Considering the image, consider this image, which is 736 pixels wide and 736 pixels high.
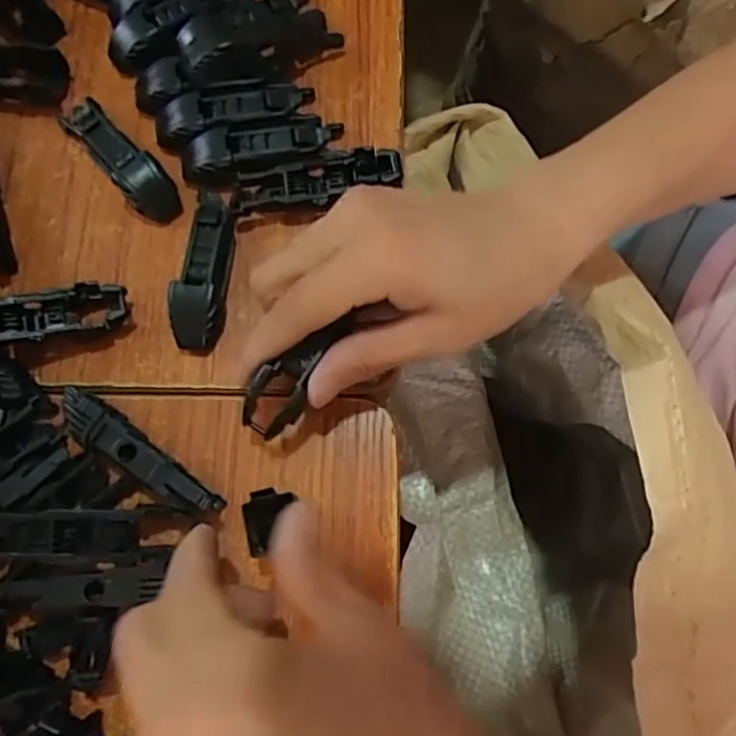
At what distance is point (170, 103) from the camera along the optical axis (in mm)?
277

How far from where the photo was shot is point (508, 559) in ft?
1.123

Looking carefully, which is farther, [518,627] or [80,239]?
[518,627]

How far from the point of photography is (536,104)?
0.510 meters

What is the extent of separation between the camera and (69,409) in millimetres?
231

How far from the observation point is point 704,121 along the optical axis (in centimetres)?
25.4

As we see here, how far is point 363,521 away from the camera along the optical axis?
0.238m

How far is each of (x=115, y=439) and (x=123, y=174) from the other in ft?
0.377

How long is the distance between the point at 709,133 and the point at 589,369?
0.441 ft

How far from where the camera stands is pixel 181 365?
25.5 cm

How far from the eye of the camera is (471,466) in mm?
342

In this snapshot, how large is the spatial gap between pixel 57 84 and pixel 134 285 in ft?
0.367

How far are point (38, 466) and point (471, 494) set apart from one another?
21.3 centimetres

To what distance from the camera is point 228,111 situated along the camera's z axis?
273 mm

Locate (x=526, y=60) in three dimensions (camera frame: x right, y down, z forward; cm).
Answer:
(12.5, -24.2, 48.8)

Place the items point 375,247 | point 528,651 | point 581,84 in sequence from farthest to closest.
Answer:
point 581,84 → point 528,651 → point 375,247

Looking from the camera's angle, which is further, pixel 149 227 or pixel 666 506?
pixel 149 227

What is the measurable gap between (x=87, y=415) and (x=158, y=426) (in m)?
0.029

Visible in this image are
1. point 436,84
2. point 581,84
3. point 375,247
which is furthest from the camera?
point 436,84

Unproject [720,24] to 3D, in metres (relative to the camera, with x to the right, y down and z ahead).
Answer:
(0.223, -0.217, 0.392)

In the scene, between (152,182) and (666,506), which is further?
(152,182)

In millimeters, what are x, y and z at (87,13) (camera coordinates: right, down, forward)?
(-138, -175, 305)

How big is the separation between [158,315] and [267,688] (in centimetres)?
16.7
